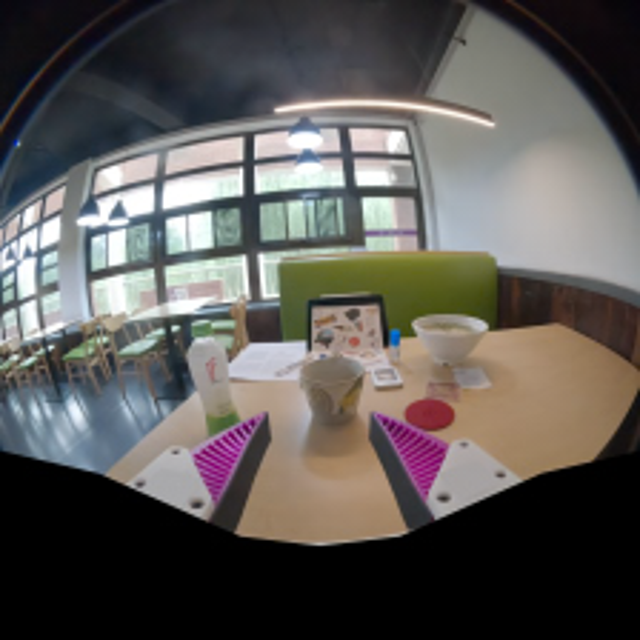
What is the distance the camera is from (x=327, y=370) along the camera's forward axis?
454 millimetres

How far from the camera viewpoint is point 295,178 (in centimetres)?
294.7

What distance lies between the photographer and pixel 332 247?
3.161 meters

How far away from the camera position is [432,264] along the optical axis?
1.268 meters

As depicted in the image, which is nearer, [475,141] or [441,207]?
[475,141]

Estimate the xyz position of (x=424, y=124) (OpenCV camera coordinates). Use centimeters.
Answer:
(135.6, -254.0, 226.8)

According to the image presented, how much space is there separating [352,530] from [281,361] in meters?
0.548

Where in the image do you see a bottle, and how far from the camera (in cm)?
(212, 384), 32.2 cm

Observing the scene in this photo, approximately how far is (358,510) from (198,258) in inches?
135.07

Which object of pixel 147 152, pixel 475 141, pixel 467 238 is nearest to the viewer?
pixel 475 141

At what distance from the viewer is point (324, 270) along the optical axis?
1332mm

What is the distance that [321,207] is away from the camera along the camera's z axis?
9.960ft

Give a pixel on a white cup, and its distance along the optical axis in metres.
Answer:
[335, 390], 0.360 metres

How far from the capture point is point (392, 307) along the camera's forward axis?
1324 millimetres

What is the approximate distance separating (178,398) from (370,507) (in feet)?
7.592

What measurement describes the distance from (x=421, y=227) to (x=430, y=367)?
122.34 inches

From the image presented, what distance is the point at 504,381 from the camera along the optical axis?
42.4cm

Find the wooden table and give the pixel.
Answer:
(530,387)

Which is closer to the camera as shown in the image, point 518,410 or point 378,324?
point 518,410

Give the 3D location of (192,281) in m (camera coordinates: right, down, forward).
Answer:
(-1.751, -0.516, 3.097)
